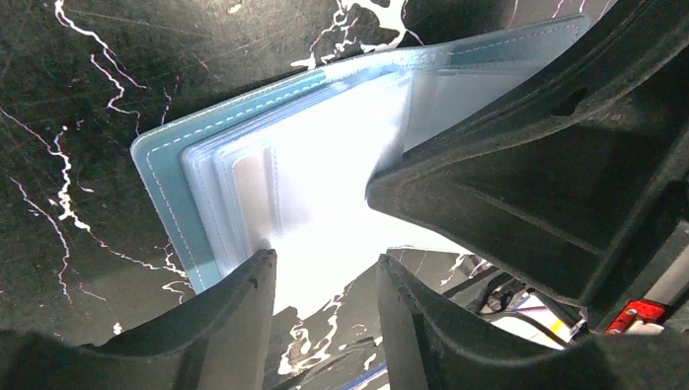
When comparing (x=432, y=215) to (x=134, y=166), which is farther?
(x=432, y=215)

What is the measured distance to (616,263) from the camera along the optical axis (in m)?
0.117

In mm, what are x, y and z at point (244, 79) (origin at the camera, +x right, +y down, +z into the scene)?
(-27, -31, 116)

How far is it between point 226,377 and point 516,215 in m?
0.096

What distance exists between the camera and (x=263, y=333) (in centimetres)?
12.5

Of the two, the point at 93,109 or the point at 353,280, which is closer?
the point at 93,109

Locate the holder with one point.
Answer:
[167, 181]

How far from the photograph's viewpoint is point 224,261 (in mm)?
152

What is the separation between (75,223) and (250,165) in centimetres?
5.1

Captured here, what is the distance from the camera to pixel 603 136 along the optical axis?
11.0 centimetres

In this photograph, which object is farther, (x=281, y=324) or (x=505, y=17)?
(x=281, y=324)

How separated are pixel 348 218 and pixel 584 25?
0.113 m

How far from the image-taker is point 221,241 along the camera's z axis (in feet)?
0.468

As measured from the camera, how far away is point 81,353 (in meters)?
0.039

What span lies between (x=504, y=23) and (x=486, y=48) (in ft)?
0.092

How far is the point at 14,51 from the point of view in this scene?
0.270ft

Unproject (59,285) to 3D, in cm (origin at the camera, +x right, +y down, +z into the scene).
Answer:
(-8.7, 2.8, 12.5)

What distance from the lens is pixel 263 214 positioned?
0.470 ft

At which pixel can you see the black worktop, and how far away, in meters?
(48, 88), 0.090 meters
